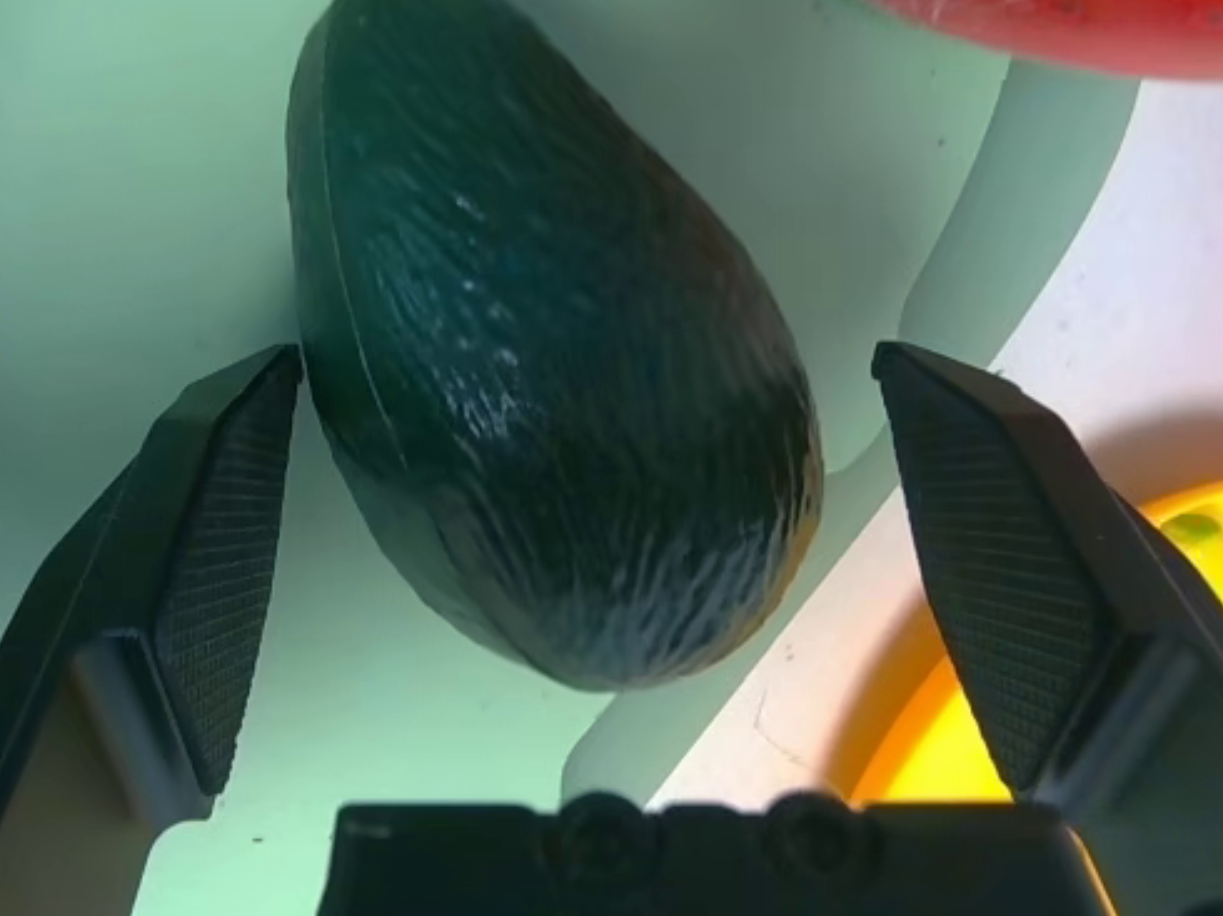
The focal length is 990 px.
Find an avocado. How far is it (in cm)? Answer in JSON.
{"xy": [562, 393], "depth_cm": 11.2}
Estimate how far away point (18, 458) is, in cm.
13.5
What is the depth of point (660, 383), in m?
0.112
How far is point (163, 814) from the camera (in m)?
0.093
